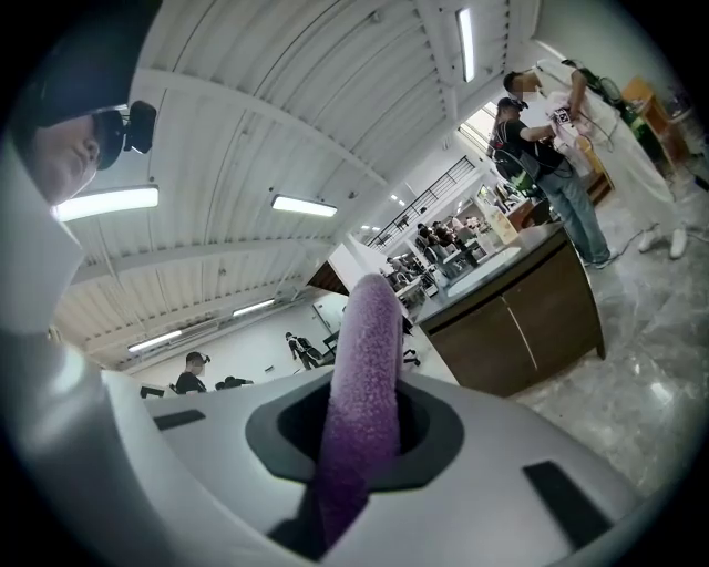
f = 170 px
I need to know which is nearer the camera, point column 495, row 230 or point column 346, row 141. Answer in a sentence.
Point column 495, row 230 is nearer.
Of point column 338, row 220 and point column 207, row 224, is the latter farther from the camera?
No
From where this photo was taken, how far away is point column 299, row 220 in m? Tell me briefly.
Somewhere near 2.89 metres.
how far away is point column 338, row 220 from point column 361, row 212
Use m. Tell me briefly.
About 0.57 metres apart.
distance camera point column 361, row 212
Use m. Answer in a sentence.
The depth is 3.58 metres.
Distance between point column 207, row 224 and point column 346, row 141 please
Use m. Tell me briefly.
approx 2.14 metres
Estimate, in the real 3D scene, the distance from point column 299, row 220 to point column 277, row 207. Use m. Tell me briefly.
Around 1.03 metres.
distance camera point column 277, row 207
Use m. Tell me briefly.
Depth: 1.88 metres.
